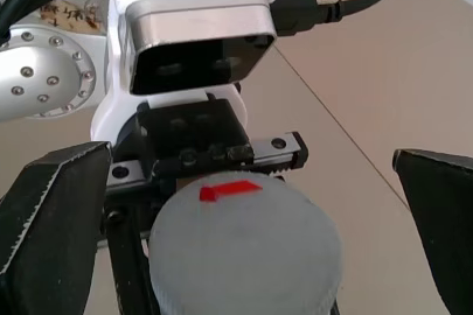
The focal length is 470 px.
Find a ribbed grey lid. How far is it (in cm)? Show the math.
Pixel: (243, 259)
Edge pixels: (150, 240), (338, 290)
Apparent size = √((338 - 150)² + (290 - 240)²) = 195 px
Real size ≈ 4.5 cm
Distance from the camera = focal length · real size / apparent size = 470 · 4.5 / 195 = 10.8 cm
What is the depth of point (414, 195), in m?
0.096
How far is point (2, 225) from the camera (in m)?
0.064
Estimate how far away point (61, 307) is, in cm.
7.1
